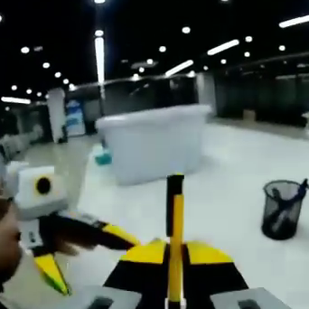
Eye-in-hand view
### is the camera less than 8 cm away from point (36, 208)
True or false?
False.

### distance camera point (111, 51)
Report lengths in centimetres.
446.2 cm.

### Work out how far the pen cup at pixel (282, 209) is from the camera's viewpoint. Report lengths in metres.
0.277 m.

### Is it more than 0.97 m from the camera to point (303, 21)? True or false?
True.

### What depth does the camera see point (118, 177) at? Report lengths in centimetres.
66.1 cm.

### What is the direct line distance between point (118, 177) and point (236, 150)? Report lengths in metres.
0.603 m.

